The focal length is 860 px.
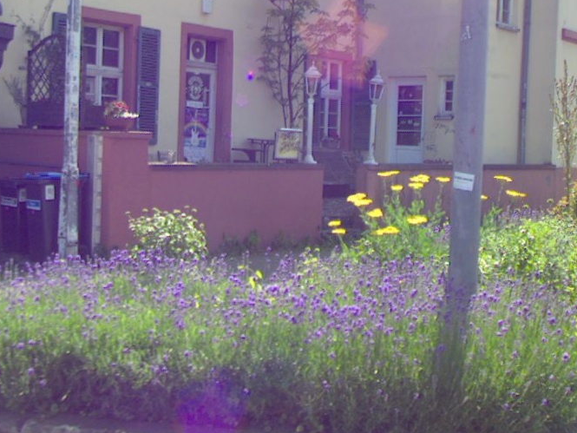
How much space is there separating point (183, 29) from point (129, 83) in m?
1.52

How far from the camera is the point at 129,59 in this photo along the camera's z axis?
1380 centimetres

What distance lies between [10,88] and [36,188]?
2.65m

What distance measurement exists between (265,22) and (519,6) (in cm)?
595

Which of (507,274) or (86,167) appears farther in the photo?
(86,167)

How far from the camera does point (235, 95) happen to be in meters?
15.8

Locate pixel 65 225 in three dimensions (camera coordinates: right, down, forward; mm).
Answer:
(-2591, 100, 9780)

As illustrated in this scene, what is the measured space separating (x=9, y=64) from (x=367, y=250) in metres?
8.20

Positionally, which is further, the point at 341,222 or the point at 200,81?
the point at 200,81

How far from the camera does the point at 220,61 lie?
15.6m

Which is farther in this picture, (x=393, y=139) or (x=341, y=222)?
(x=393, y=139)

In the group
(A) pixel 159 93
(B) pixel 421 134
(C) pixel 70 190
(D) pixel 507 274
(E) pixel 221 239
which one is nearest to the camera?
(D) pixel 507 274

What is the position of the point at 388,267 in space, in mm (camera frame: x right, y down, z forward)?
(536, 267, 4821)

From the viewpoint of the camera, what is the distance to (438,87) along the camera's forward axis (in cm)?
1770

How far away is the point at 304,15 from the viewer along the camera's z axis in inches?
681

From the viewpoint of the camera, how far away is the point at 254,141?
16.2 m

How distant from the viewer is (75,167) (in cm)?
981

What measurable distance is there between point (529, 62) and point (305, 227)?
8.54 meters

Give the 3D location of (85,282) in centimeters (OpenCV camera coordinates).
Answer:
(-115, 36, 478)

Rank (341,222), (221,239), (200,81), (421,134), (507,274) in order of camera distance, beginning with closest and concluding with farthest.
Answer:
(507,274) → (341,222) → (221,239) → (200,81) → (421,134)

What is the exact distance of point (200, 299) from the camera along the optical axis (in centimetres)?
855

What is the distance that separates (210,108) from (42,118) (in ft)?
15.9

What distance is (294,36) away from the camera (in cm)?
1672
